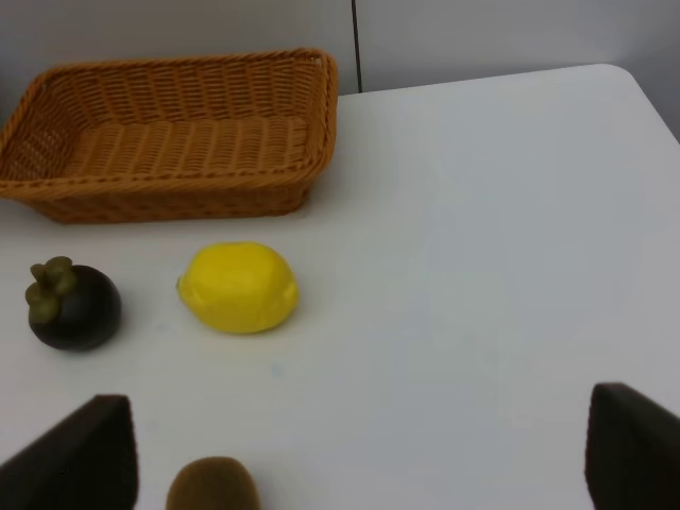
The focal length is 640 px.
Prompt: Would pushing the lemon toward the gripper mean moving it leftward in the camera's view?
Response: No

Prompt: In the camera image, which side of the lemon, left or right, is the one nearer the gripper?
Response: Right

Prompt: Suppose a hand presses on the camera-view right side of the brown kiwi and shoves it sideways; will the brown kiwi go away from the gripper or toward the gripper?
Response: Away from the gripper

Prompt: Were the brown kiwi moved across to the gripper's other side, would it appear right of the gripper in the image?
Response: Yes

